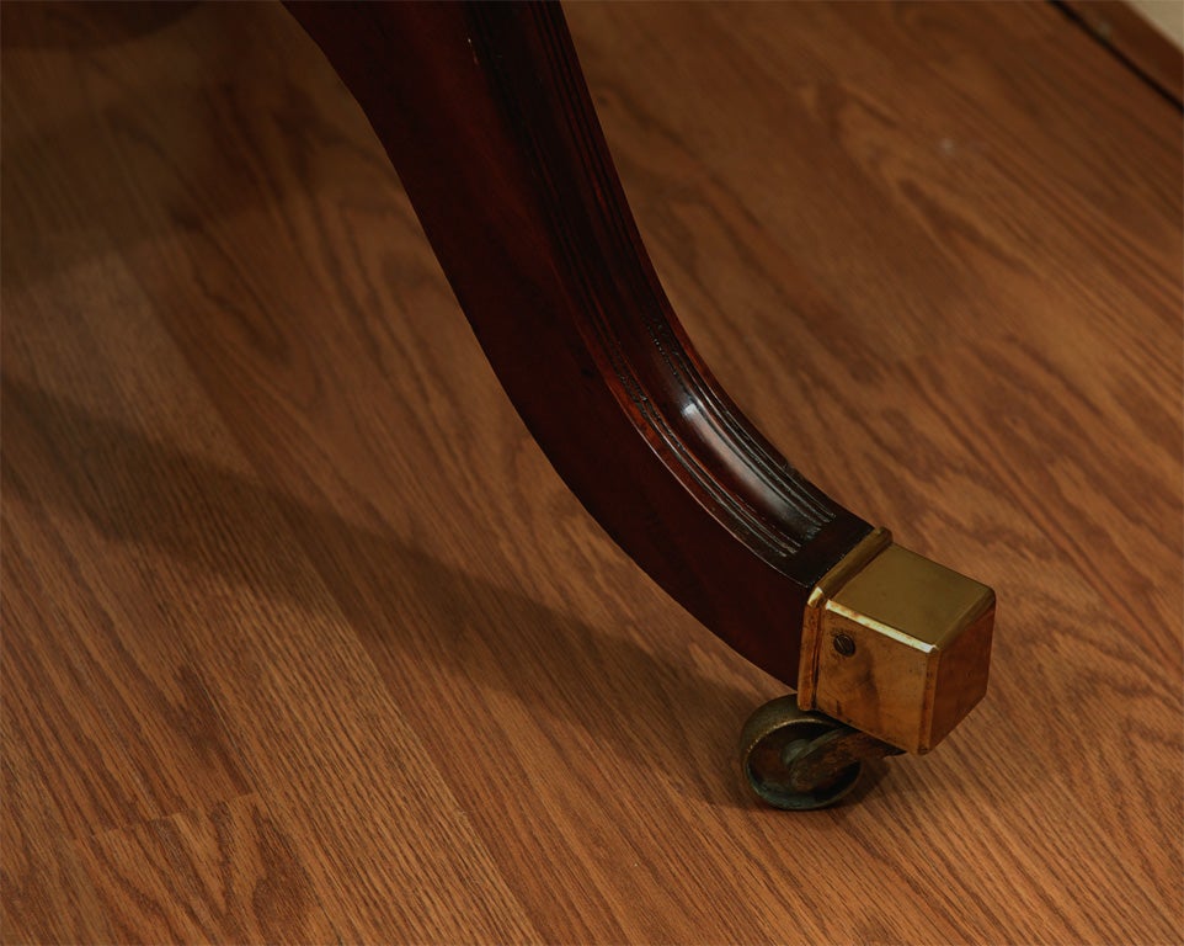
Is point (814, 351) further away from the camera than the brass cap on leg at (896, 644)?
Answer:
yep
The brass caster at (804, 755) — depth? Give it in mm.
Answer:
Roughly 672 mm from the viewpoint.
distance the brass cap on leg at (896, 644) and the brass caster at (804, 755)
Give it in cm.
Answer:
Somewhere around 5.9 cm.
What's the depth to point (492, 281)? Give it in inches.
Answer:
It's about 25.8 in away.
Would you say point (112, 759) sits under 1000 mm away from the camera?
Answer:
yep
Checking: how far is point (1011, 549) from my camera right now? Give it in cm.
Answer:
Depth: 77.4 cm.
